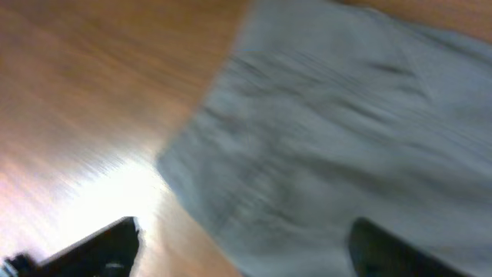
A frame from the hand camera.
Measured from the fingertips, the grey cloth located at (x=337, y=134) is 16.6 cm away.
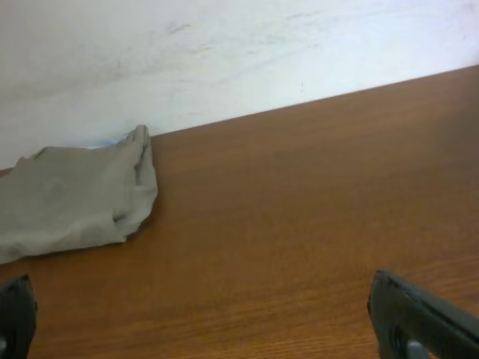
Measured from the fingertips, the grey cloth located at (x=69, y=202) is 40.6 cm away.
